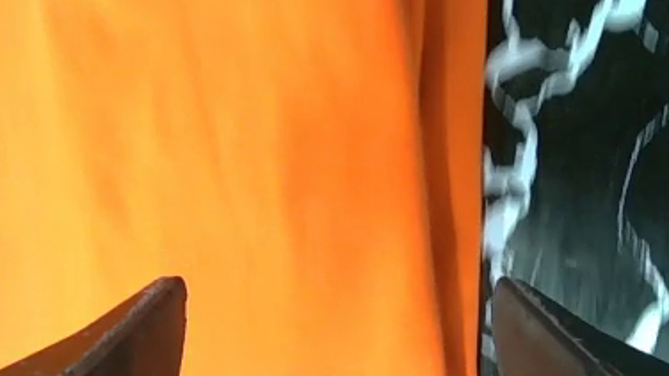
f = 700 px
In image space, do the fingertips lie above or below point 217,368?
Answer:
Above.
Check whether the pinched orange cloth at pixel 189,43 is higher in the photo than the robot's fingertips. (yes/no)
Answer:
Yes.
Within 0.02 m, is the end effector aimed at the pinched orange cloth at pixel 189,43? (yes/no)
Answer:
No.
